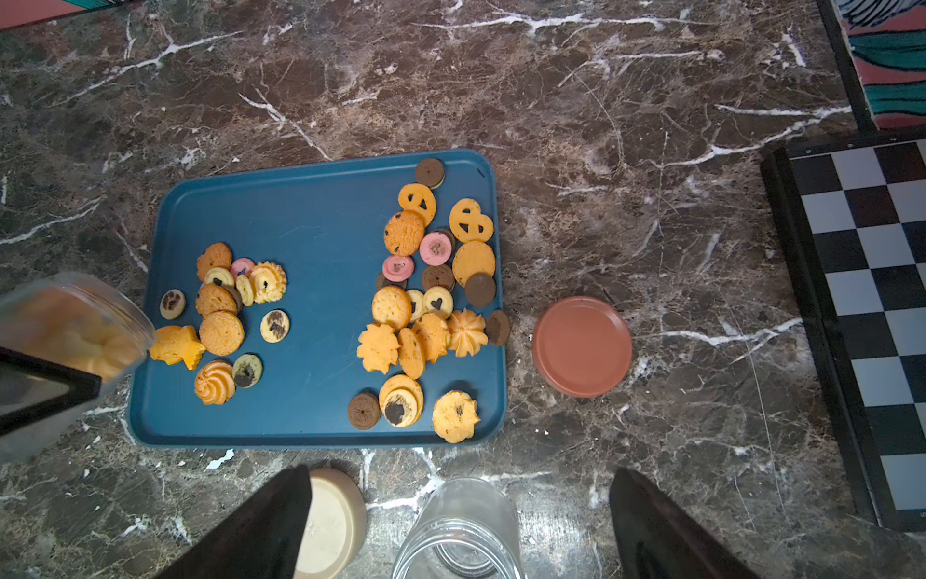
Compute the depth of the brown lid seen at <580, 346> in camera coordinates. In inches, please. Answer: 11.0 inches
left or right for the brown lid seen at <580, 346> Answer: right
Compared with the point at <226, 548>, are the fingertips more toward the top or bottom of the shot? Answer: top
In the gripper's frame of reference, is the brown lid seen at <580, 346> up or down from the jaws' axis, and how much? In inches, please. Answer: down: 2.8 inches
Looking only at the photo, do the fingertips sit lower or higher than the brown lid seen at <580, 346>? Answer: lower
